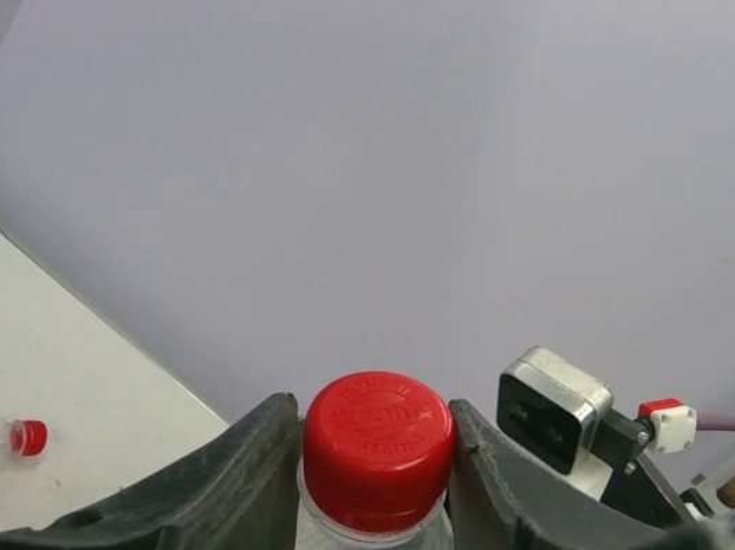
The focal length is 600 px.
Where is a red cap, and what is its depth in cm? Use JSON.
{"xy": [376, 446], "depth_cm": 11.7}
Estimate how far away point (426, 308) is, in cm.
73.8
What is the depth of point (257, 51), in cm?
66.1
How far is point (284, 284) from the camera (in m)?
0.75
